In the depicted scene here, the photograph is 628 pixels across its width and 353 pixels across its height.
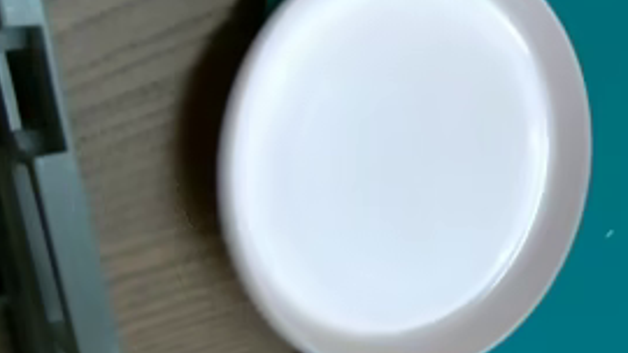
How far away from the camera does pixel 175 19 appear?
1.003 feet

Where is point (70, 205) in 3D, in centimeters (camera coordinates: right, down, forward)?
(-5.6, 0.7, 19.6)

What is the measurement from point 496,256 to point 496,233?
1.3cm

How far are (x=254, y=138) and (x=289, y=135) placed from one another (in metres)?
0.016

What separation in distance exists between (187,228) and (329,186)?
0.058m

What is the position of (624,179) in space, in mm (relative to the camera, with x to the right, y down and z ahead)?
(183, 2, 423)

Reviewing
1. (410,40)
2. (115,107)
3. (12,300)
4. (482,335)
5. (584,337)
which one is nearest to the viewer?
(12,300)

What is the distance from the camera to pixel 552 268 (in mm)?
366

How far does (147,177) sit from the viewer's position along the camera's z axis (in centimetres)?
30.8

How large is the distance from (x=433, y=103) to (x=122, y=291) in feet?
0.489

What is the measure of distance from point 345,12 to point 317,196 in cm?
7.6

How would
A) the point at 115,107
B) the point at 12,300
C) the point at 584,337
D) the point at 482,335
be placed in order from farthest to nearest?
the point at 584,337 > the point at 482,335 > the point at 115,107 > the point at 12,300

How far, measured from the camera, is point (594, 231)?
41.5 centimetres

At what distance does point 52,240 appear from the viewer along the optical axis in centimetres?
19.5

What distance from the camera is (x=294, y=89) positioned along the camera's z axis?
30.9cm

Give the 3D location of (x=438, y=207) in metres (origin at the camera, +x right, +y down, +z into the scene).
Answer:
(0.058, 0.015, 0.348)

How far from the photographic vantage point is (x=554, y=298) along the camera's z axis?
408 mm

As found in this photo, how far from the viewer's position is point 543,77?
0.353 meters

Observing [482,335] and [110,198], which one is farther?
[482,335]

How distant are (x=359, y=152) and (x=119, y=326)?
0.116 metres

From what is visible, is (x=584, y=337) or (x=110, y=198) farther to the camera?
(x=584, y=337)

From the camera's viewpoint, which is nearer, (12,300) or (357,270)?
(12,300)

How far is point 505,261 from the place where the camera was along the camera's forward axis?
37.2 centimetres
